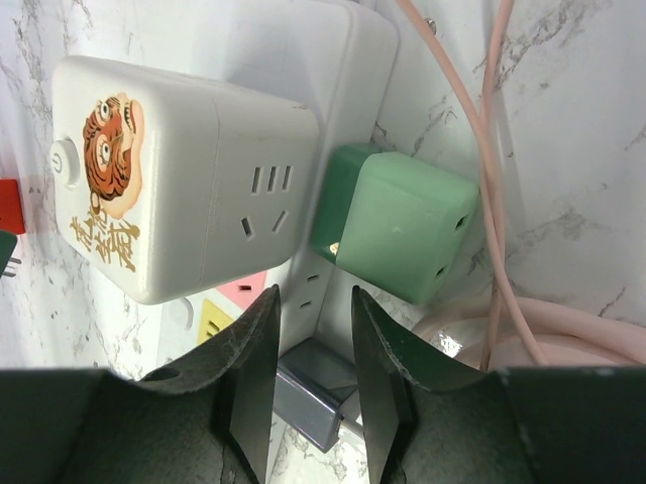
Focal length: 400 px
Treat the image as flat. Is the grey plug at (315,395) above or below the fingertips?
below
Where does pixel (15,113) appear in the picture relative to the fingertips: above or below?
above
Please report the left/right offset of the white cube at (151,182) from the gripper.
left by 3.6 centimetres
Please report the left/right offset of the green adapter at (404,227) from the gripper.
right by 2.7 centimetres
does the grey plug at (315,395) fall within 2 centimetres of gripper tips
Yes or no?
no
